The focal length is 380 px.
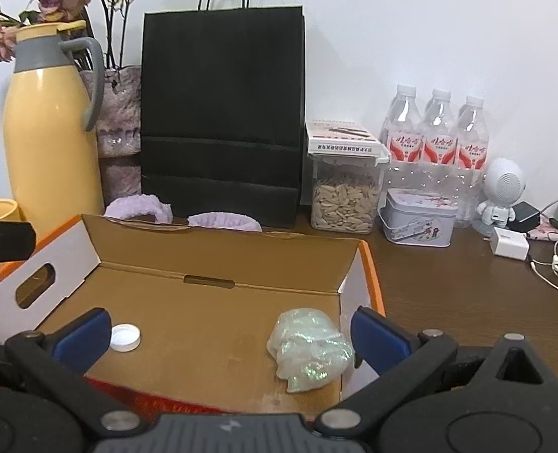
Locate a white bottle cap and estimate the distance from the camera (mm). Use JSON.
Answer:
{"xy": [125, 337], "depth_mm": 311}

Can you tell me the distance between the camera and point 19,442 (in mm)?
41

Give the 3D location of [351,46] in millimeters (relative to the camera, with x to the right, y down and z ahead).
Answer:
(128, -298, 570)

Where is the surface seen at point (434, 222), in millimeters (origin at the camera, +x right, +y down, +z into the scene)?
(234, -5, 532)

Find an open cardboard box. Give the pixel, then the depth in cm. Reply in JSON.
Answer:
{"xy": [224, 255], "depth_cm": 40.9}

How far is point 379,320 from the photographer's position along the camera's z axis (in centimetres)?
12.2

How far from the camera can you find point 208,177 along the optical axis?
574 millimetres

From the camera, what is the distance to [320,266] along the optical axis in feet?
1.320

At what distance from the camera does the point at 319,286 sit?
1.354 ft

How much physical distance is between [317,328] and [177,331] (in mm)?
145

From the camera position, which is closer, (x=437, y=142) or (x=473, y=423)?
(x=473, y=423)

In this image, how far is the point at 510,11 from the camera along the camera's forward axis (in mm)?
497

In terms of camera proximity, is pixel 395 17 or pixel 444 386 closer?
pixel 444 386

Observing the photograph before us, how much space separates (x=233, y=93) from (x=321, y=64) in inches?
6.87

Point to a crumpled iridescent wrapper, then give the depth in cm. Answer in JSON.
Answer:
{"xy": [309, 351], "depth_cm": 26.2}

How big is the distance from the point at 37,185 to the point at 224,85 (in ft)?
0.986

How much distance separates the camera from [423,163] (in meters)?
0.583

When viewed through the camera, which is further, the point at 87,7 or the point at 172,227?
the point at 87,7

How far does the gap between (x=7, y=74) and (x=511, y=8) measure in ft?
3.477

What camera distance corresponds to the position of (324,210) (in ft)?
1.846
